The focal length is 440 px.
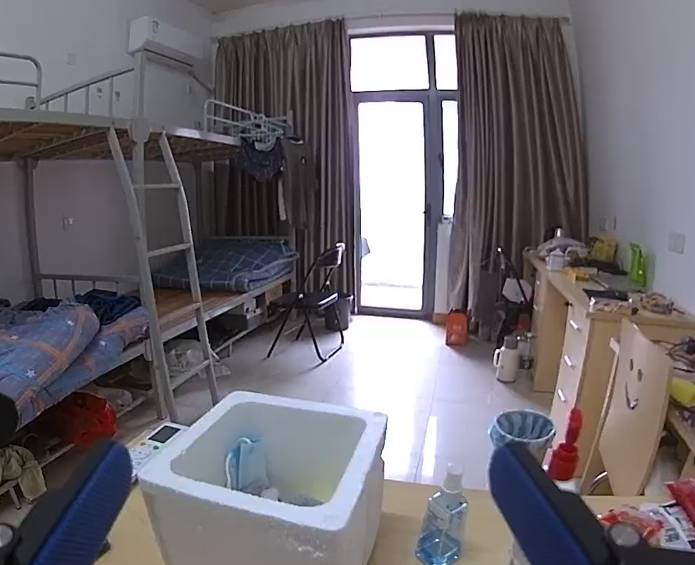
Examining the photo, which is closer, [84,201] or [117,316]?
[117,316]

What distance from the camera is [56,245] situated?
2311 mm

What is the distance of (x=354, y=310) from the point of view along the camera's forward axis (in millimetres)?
3951

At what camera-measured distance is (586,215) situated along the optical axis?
311.3cm

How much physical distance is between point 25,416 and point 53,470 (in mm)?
500

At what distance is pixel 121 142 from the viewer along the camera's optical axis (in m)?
1.824

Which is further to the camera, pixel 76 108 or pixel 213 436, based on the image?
pixel 76 108

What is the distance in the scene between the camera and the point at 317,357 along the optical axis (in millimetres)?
2944

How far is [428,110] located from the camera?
11.552 ft

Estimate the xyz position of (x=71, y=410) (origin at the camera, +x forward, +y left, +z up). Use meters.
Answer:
(1.574, 1.220, -0.553)

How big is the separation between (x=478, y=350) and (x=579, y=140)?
1.917m

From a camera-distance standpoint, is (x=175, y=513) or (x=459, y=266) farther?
(x=459, y=266)

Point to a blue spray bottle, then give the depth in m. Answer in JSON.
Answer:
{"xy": [442, 519], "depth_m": 0.370}

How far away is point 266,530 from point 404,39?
13.237ft

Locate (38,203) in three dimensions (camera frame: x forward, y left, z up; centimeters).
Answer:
(214.7, 188.7, 53.7)

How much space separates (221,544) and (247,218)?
384.8 cm

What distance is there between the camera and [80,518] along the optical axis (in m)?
0.070

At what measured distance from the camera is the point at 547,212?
326.4cm
